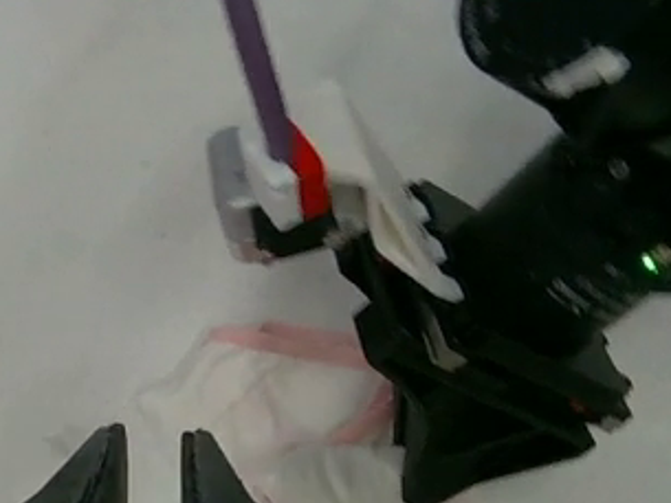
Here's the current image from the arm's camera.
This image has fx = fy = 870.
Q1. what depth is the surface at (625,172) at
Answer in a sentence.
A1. The surface at (625,172) appears at a camera distance of 9.8 inches.

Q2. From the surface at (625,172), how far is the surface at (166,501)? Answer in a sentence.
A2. The estimated distance from the surface at (166,501) to the surface at (625,172) is 8.9 inches.

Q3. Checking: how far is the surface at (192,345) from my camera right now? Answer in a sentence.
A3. From the lens, the surface at (192,345) is about 15.3 inches away.

